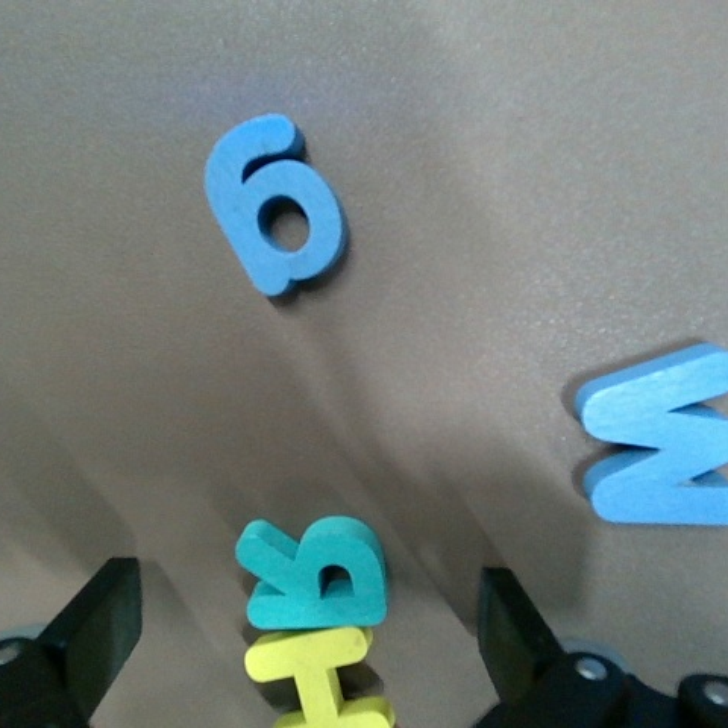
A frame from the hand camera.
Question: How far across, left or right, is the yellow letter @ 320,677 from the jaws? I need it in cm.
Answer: Right 0.4cm.

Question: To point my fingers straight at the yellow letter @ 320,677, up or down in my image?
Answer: Down.

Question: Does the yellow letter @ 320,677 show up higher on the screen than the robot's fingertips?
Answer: No.

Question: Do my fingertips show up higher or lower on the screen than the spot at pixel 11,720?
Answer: Higher.

